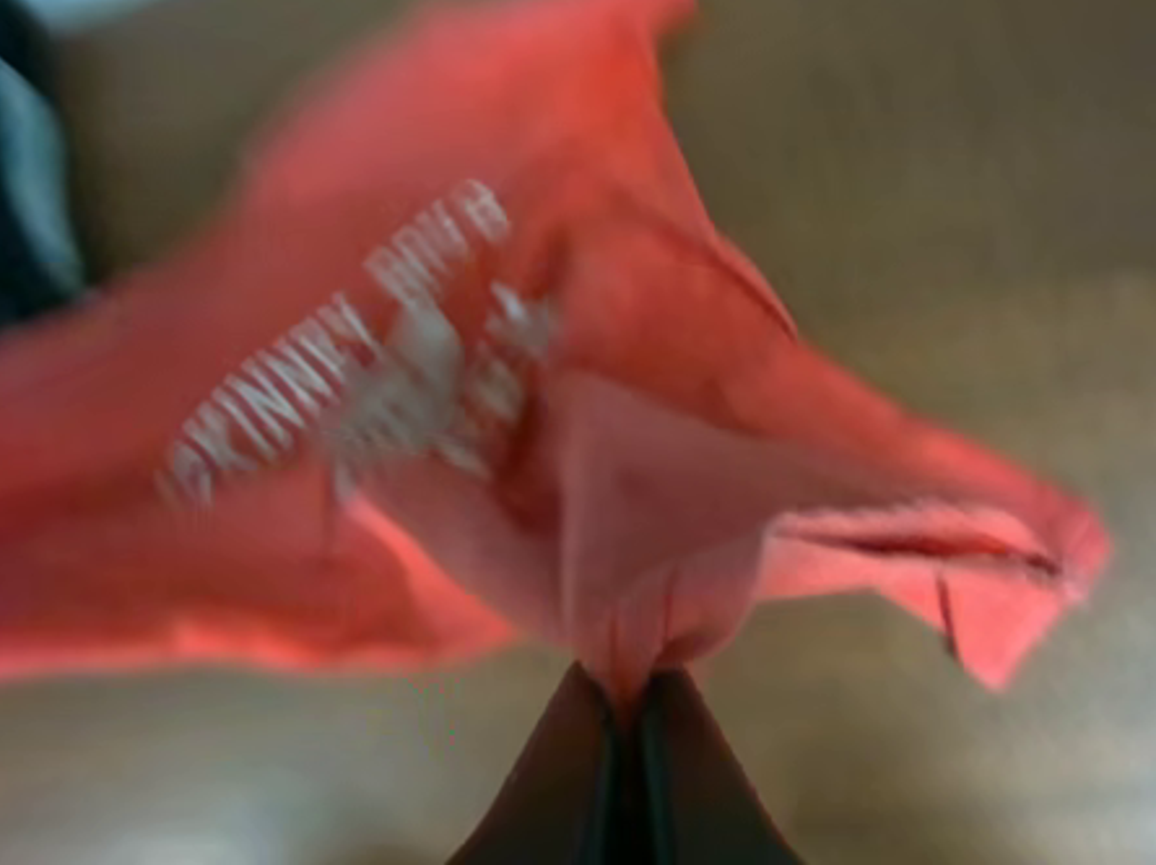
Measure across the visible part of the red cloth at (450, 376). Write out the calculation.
Actual span ≈ 42.8 cm
Edges: (447, 3), (453, 657)
Span in the image = √((453 − 447)² + (657 − 3)²) = 654 px
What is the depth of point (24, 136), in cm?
62.6
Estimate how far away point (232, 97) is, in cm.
62.2
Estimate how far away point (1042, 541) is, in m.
0.414
